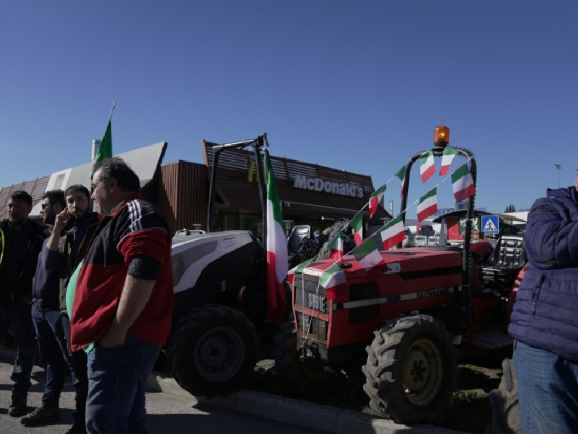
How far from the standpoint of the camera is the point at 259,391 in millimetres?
4962

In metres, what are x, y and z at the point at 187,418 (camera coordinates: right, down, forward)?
(-0.90, 1.78, 4.52)

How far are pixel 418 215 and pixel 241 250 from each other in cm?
204

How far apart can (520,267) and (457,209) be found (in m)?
0.93

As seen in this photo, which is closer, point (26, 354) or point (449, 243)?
point (26, 354)

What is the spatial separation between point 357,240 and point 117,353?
2.64 m

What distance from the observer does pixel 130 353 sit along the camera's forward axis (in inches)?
95.1

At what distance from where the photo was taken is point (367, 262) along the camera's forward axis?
4.17 metres

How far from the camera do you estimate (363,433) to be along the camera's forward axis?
156 inches

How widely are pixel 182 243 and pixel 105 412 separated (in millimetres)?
2983

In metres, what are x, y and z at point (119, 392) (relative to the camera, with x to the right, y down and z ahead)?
(-0.80, 0.83, 2.39)

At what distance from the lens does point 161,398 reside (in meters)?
5.13

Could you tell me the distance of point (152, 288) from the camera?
93.6 inches

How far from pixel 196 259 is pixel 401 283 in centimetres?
210

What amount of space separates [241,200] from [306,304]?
12591 mm

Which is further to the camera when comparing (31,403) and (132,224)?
(31,403)

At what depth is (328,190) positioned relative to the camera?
2078 centimetres

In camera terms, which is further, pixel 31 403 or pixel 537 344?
pixel 31 403

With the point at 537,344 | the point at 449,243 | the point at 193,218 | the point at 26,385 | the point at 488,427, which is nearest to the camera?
the point at 537,344

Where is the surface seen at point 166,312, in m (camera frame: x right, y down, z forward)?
(-0.62, 0.48, 2.58)

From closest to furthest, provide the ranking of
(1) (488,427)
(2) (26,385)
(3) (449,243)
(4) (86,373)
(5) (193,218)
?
(1) (488,427)
(4) (86,373)
(2) (26,385)
(3) (449,243)
(5) (193,218)

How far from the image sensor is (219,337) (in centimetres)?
488

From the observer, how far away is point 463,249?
4.62 metres
